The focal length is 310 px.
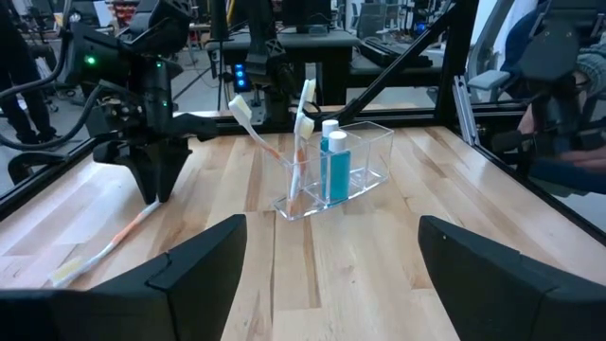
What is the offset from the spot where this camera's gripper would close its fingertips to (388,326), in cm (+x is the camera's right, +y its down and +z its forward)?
(6.0, 11.0, 14.8)

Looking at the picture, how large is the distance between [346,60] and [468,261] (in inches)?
35.59

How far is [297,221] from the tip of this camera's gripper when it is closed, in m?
0.28

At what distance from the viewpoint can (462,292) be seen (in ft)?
0.27

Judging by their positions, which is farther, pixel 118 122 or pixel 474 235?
pixel 118 122

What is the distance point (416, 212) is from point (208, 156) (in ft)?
1.20

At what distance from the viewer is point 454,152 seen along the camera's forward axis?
54.5 centimetres

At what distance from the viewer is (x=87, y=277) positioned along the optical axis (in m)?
0.31

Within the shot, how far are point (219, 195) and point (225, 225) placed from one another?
1.172ft

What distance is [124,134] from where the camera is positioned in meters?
0.40

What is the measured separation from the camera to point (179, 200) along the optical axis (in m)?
0.43

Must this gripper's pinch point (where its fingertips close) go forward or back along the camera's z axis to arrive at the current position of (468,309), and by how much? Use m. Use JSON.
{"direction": "back", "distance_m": 0.030}

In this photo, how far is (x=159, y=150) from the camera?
15.59 inches

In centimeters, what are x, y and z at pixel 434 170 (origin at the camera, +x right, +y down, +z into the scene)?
(20.6, -0.4, 49.1)

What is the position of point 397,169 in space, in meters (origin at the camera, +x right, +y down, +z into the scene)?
(0.148, -0.007, 0.497)

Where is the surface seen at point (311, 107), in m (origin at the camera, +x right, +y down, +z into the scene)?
(0.015, -0.156, 0.727)

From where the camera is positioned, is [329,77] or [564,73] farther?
[329,77]

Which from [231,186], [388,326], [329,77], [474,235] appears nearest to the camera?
[474,235]

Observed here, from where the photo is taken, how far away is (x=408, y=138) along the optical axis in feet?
1.99

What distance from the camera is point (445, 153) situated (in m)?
0.54

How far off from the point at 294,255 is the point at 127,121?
256mm

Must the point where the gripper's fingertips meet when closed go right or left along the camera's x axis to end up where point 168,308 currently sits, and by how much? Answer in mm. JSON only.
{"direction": "left", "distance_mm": 36}

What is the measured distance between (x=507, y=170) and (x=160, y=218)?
1.690 feet

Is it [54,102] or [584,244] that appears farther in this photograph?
[54,102]

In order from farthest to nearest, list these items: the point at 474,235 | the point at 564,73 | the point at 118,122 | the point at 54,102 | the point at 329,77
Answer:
1. the point at 54,102
2. the point at 329,77
3. the point at 118,122
4. the point at 564,73
5. the point at 474,235

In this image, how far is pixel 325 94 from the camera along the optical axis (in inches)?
37.65

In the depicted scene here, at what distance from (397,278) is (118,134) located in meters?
0.38
